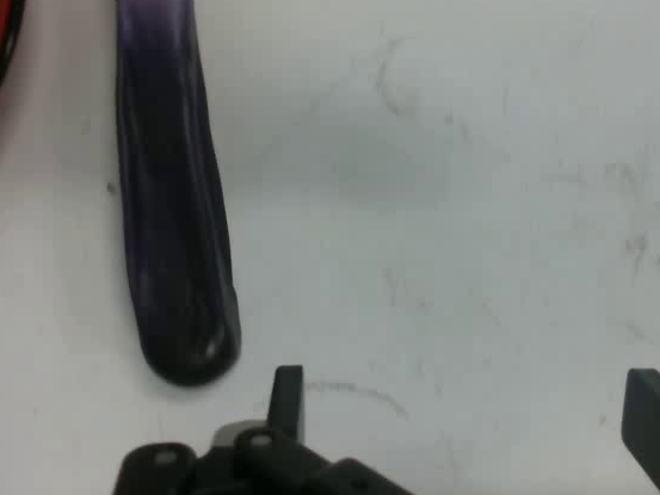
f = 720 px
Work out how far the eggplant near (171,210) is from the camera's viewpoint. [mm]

The eggplant near (171,210) sits about 298 millimeters away.

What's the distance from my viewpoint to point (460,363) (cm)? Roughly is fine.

Looks like 32 centimeters.

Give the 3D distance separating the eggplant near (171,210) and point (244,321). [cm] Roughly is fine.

Around 6 centimeters, point to point.

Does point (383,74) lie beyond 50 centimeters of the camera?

No

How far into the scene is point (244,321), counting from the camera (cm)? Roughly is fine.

32 centimeters or so.

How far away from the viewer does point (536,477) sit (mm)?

Around 320 millimeters.

